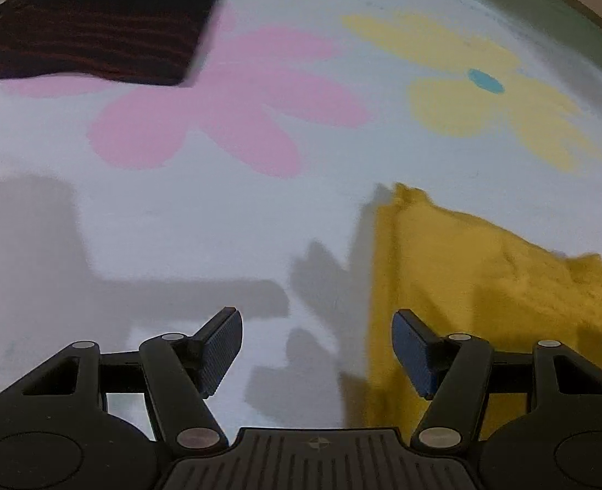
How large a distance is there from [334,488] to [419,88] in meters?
0.359

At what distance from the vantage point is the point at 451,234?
0.237 meters

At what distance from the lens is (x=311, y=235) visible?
0.782ft

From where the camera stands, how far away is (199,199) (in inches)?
9.12

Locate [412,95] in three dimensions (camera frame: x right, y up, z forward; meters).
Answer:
(0.097, 0.132, 0.337)

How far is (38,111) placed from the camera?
0.764 feet

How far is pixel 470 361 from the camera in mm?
89

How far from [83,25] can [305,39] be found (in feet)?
0.650

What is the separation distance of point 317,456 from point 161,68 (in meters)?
0.286

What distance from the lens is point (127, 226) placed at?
21.1 cm

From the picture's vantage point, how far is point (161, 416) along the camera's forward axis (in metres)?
0.070

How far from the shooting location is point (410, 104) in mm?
330

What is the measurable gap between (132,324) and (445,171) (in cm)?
24.2

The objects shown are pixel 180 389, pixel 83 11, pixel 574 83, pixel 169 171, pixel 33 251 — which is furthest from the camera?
pixel 574 83

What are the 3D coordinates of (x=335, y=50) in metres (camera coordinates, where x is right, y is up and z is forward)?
(0.030, 0.176, 0.344)

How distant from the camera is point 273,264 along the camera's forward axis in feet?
0.729

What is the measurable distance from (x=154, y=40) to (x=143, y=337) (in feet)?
0.742

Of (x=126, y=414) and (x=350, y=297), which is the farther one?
(x=350, y=297)

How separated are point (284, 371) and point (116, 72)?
235mm

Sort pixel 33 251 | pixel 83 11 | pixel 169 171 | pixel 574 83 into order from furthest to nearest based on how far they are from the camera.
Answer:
pixel 574 83 > pixel 83 11 > pixel 169 171 > pixel 33 251

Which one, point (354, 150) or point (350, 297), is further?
point (354, 150)

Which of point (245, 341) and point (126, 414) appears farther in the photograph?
point (245, 341)

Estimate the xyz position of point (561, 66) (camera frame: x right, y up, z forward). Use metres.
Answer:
(0.403, 0.275, 0.501)
